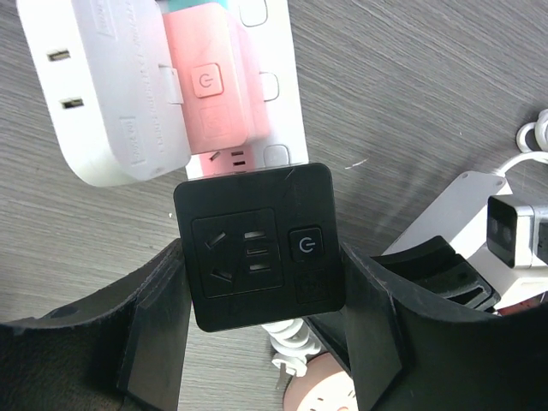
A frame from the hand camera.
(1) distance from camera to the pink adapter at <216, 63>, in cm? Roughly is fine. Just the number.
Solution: 13
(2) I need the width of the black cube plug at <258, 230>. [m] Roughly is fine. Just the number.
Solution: 0.06
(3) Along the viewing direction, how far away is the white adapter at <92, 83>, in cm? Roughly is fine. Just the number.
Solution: 9
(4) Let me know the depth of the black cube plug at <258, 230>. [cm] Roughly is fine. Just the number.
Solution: 12
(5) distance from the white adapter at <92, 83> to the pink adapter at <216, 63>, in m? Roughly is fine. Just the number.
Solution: 0.05
